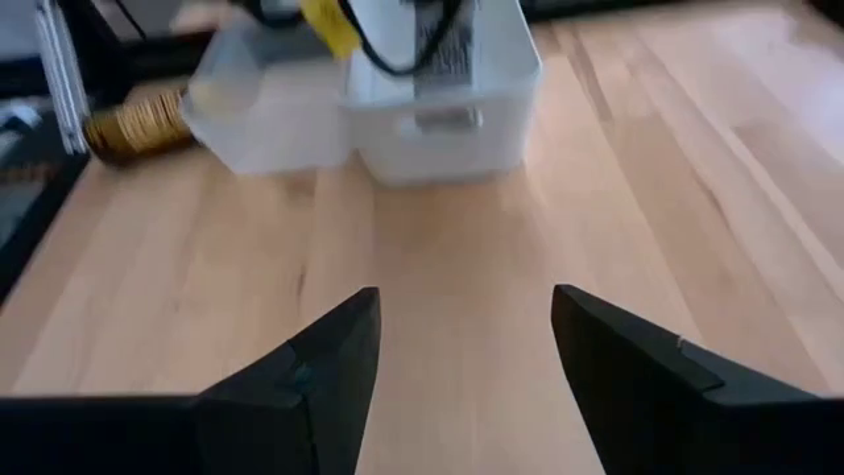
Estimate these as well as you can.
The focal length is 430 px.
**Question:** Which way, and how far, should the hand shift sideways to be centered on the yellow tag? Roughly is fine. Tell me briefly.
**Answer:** 2 in to the left, more or less.

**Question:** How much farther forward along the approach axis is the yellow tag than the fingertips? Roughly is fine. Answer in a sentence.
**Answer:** The yellow tag is 5 in ahead.

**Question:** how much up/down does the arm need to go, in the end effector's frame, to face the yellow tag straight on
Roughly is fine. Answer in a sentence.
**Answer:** You need 3 in up.

